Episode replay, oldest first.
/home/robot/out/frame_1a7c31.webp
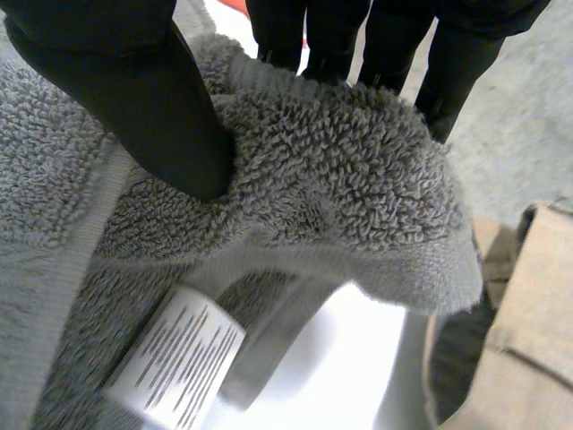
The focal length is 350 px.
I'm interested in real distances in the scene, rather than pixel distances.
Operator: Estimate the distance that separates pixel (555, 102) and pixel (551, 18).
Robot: About 10.2 cm.
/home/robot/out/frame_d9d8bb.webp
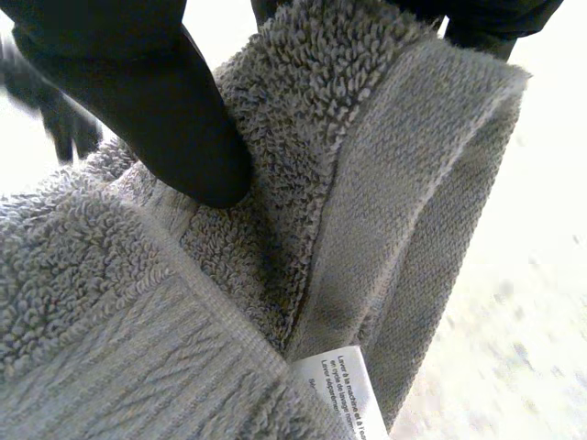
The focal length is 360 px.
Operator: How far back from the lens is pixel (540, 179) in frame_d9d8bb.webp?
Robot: About 54.4 cm.
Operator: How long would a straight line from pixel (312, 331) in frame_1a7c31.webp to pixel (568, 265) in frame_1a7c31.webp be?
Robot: About 14.4 cm.
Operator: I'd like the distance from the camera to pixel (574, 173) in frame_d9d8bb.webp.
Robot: About 52.6 cm.
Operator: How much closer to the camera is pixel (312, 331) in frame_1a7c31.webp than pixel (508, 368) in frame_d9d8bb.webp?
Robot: 27.8 cm.
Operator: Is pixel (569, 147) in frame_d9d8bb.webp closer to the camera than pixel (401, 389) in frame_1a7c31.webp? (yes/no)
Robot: No.
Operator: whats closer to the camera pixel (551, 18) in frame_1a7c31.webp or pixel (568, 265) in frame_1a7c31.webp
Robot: Pixel (568, 265) in frame_1a7c31.webp.
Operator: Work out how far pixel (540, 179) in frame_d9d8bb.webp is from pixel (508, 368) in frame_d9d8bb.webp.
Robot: About 28.2 cm.
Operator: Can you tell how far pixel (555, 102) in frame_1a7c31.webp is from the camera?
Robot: About 45.2 cm.
